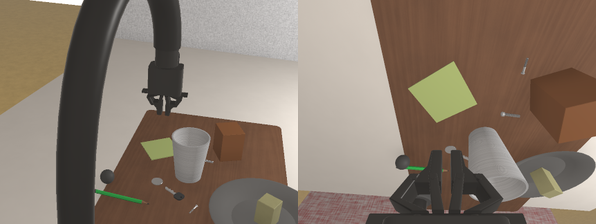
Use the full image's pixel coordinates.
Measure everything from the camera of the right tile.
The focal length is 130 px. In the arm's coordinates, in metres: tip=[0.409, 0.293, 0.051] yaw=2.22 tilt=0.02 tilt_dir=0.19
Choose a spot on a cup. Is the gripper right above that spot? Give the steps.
Cup: pixel (495, 164)
Spot straight below the gripper: (446, 102)
Gap right in the image ≈ 0.065 m
Gap up in the image ≈ -0.047 m
Image right, in the arm's axes = (cos(yaw), sin(yaw)) = (cos(2.22), sin(2.22)) = (-0.605, 0.797)
Image up, in the arm's axes = (-sin(yaw), cos(yaw)) = (-0.797, -0.605)
Move = gap right × image right + gap up × image up = 0.065 × (-0.605, 0.797) + (-0.047) × (-0.797, -0.605) = (-0.002, 0.080) m
New position = tip + move = (0.409, 0.293) + (-0.002, 0.080) = (0.407, 0.373) m
Distance to move = √((-0.002)² + 0.080²) = 0.080 m
Lined up (within 0.02 m)? 0.080 ≥ 0.02, so no
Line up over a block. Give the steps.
Block: pixel (565, 104)
Spot straight below the gripper: (446, 102)
Gap right in the image ≈ 0.123 m
Gap up in the image ≈ 0.038 m
Image right, in the arm's axes = (cos(yaw), sin(yaw)) = (cos(2.22), sin(2.22)) = (-0.605, 0.797)
Image up, in the arm's axes = (-sin(yaw), cos(yaw)) = (-0.797, -0.605)
Move = gap right × image right + gap up × image up = 0.123 × (-0.605, 0.797) + 0.038 × (-0.797, -0.605) = (-0.105, 0.075) m
New position = tip + move = (0.409, 0.293) + (-0.105, 0.075) = (0.304, 0.368) m
Distance to move = √((-0.105)² + 0.075²) = 0.129 m
Lined up already (within 0.02 m)? 0.129 ≥ 0.02, so no
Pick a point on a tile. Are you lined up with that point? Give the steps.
Tile: pixel (443, 93)
Spot straight below the gripper: (446, 102)
Gap right in the image ≈ -0.004 m
Gap up in the image ≈ 0.016 m
Image right, in the arm's axes = (cos(yaw), sin(yaw)) = (cos(2.22), sin(2.22)) = (-0.605, 0.797)
Image up, in the arm's axes = (-sin(yaw), cos(yaw)) = (-0.797, -0.605)
Move = gap right × image right + gap up × image up = -0.004 × (-0.605, 0.797) + 0.016 × (-0.797, -0.605) = (-0.010, -0.013) m
New position = tip + move = (0.409, 0.293) + (-0.010, -0.013) = (0.399, 0.280) m
Distance to move = √((-0.010)² + (-0.013)²) = 0.016 m
Lined up (within 0.02 m)? 0.016 < 0.02, so yes
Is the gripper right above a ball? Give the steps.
Ball: pixel (402, 162)
Spot straight below the gripper: (446, 102)
Gap right in the image ≈ -0.092 m
Gap up in the image ≈ -0.134 m
Image right, in the arm's axes = (cos(yaw), sin(yaw)) = (cos(2.22), sin(2.22)) = (-0.605, 0.797)
Image up, in the arm's axes = (-sin(yaw), cos(yaw)) = (-0.797, -0.605)
Move = gap right × image right + gap up × image up = -0.092 × (-0.605, 0.797) + (-0.134) × (-0.797, -0.605) = (0.162, 0.008) m
New position = tip + move = (0.409, 0.293) + (0.162, 0.008) = (0.571, 0.301) m
Distance to move = √(0.162² + 0.008²) = 0.162 m
Lined up (within 0.02 m)? 0.162 ≥ 0.02, so no
